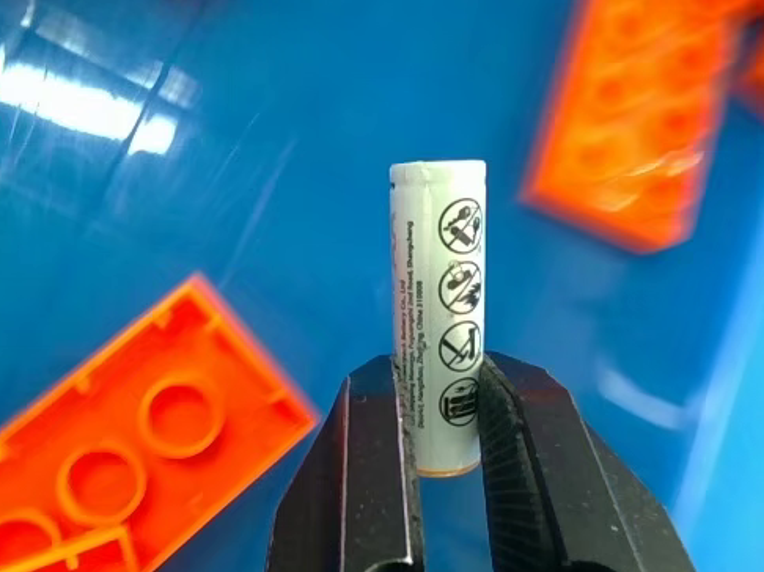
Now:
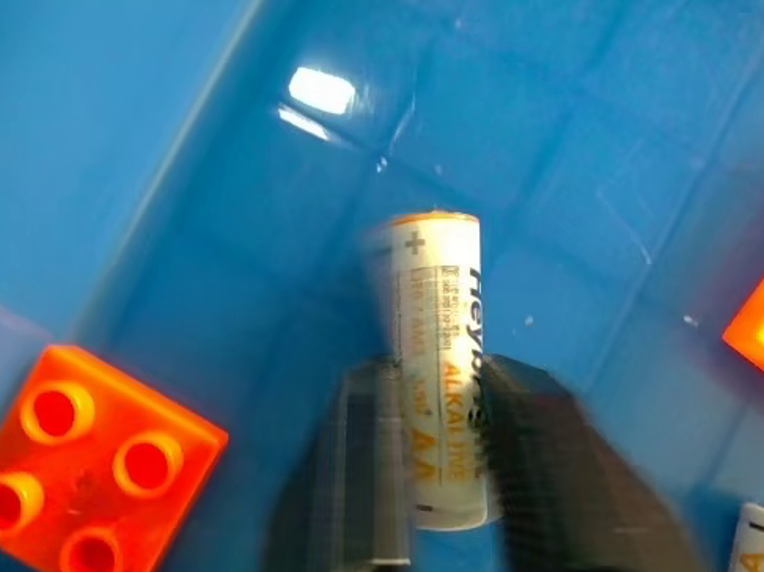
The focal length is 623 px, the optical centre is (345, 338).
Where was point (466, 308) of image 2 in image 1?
moved
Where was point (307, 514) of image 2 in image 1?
on the gripper
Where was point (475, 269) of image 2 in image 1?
moved
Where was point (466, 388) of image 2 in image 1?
moved
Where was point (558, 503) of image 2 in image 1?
on the gripper
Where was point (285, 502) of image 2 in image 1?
on the gripper
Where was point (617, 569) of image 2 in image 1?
on the gripper
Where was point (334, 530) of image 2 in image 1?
on the gripper
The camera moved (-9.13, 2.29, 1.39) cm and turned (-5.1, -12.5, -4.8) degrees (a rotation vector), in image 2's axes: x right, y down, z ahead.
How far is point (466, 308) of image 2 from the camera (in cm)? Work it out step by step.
Same point in image 1: it moved, so can't triangulate
Depth by eye ~ 9.7 cm
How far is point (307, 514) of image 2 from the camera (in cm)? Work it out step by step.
Same point in image 1: it moves with the camera, so can't triangulate
Depth by eye ~ 6.6 cm
